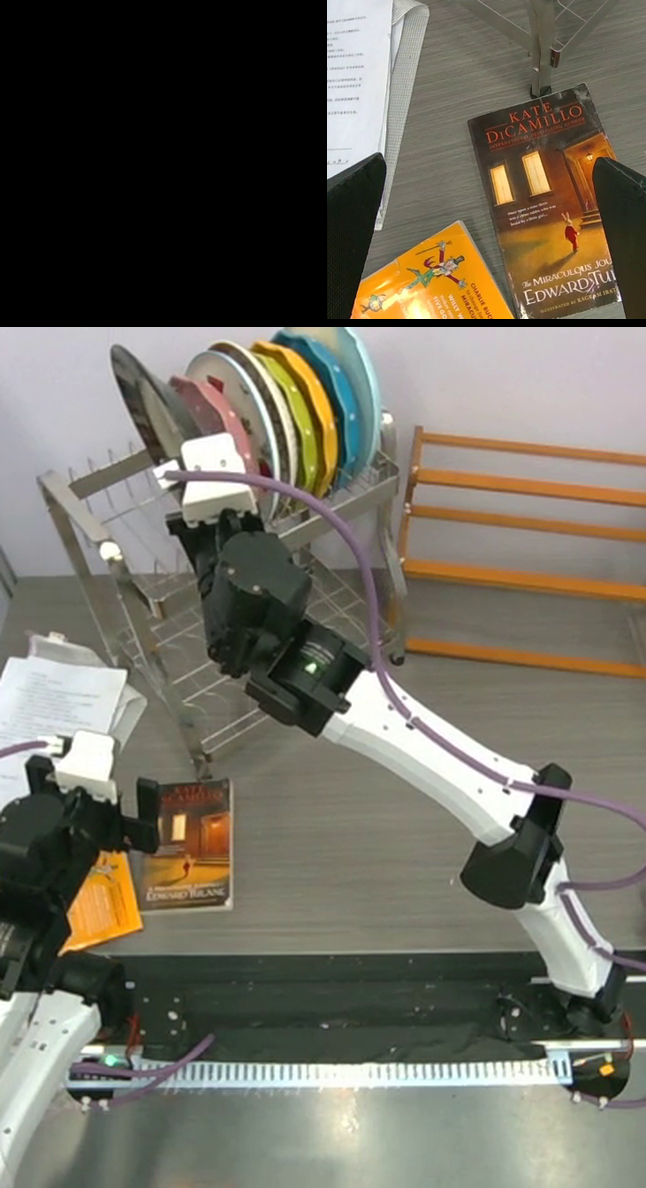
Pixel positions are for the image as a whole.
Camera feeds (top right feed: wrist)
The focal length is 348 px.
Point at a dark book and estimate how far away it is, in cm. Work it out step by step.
Pixel: (543, 189)
Edge pixels: (531, 101), (585, 310)
Span in pixels = √((585 - 531)² + (310 - 101)²) = 216 px
Physical span ≈ 19.5 cm
Distance = focal length · physical span / span in pixels = 348 · 19.5 / 216 = 31.4 cm
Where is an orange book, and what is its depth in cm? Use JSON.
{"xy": [429, 287], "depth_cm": 30.1}
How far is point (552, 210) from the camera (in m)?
0.317
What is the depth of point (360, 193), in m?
0.121
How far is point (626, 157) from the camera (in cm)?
34.5
